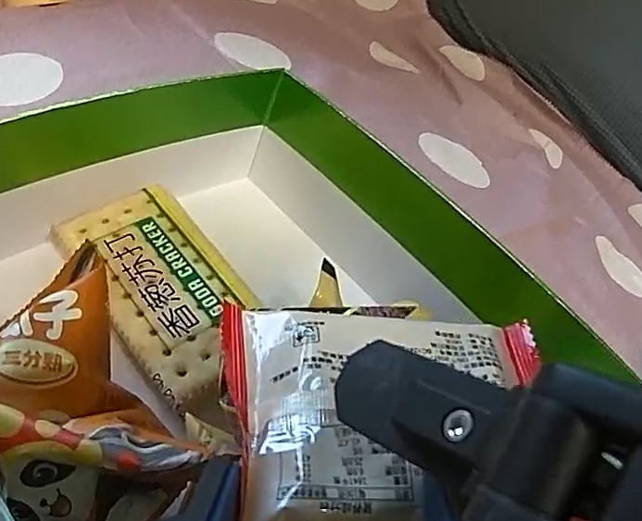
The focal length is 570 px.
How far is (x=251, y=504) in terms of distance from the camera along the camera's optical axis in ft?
0.37

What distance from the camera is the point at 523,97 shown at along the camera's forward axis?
673 mm

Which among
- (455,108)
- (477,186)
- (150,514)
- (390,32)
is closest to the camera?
(150,514)

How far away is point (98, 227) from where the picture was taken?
0.750 feet

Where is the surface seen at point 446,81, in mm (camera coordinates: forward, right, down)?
(585, 133, -196)

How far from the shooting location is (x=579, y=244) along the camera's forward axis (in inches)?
17.34

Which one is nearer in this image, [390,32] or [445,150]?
[445,150]

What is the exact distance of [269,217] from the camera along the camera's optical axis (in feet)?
0.97

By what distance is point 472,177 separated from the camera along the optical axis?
0.44 m

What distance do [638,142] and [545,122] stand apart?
4.83 inches

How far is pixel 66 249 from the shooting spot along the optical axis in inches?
8.81

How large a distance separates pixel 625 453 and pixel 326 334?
0.10 metres

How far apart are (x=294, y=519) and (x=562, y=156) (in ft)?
1.85

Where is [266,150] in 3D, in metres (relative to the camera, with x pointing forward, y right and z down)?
(0.296, -0.029, -0.058)

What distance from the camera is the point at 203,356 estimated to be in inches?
7.94

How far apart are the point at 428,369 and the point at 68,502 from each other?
0.339 feet

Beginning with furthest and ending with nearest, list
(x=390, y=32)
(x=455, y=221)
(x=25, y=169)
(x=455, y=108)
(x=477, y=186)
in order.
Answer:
(x=390, y=32) → (x=455, y=108) → (x=477, y=186) → (x=455, y=221) → (x=25, y=169)

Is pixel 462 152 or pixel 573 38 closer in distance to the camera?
pixel 462 152

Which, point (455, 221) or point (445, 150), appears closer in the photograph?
point (455, 221)

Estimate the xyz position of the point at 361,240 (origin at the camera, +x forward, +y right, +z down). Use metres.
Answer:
(0.271, 0.019, -0.010)

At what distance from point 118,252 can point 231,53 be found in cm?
26.3

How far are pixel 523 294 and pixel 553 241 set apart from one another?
227 millimetres

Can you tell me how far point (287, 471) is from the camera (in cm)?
11.6
